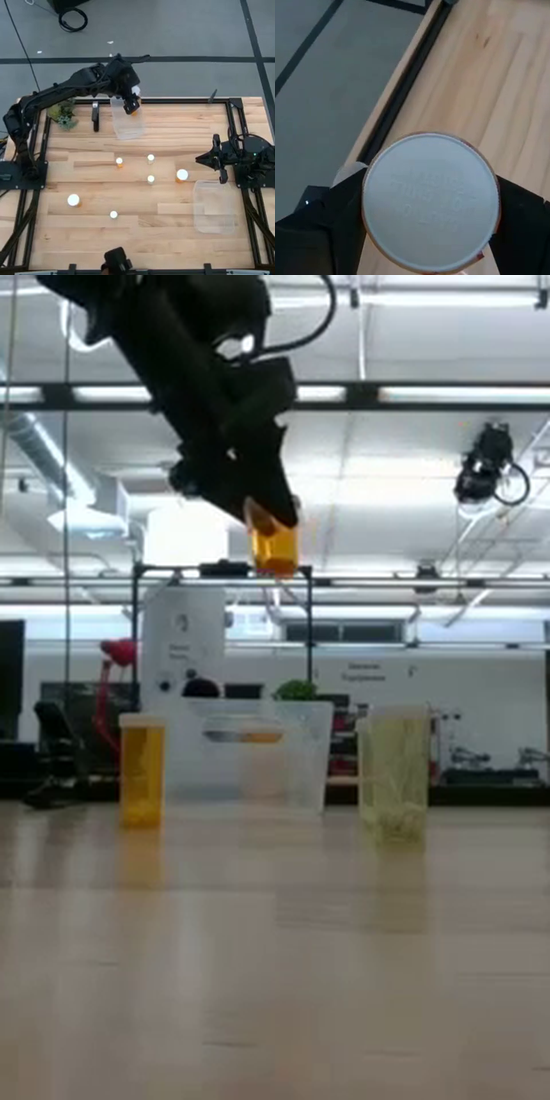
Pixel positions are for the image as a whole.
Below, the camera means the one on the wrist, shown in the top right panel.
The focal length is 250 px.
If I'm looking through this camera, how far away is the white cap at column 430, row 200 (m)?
~0.081 m.

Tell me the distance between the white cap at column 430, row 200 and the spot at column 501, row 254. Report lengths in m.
~0.032 m.

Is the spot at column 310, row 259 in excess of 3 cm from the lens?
Yes.

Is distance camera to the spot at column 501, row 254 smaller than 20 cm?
Yes.

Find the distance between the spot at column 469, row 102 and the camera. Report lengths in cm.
~38.2 cm.

